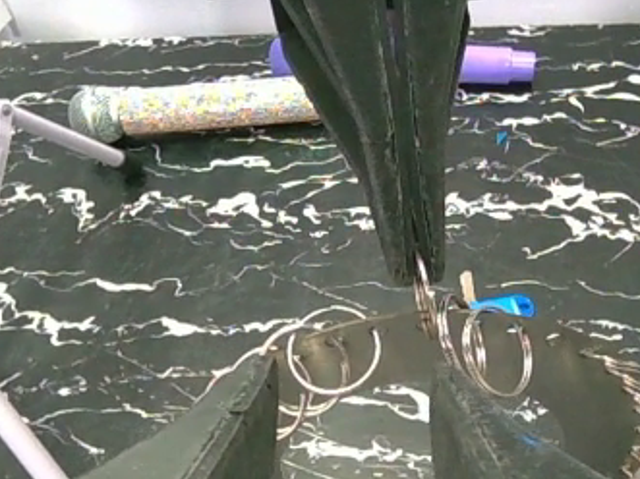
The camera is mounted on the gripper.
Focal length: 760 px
### Which of the spot at pixel x=385, y=53 or the spot at pixel x=31, y=470 is the shorter distance from the camera?
the spot at pixel x=385, y=53

### Tell me the distance from the viewpoint to the spot at pixel x=47, y=290. Give it in centimetres.
around 57.5 cm

### Between the spot at pixel x=31, y=470 and the spot at pixel x=47, y=290, how far is it? Give it in centimetres.
around 21.3 cm

### Which is closer to the camera if you compare the spot at pixel x=16, y=99 and the spot at pixel x=524, y=157?
the spot at pixel x=524, y=157

### How far back from the lens is the spot at pixel x=308, y=300? Give it in centimetres.
around 52.6 cm

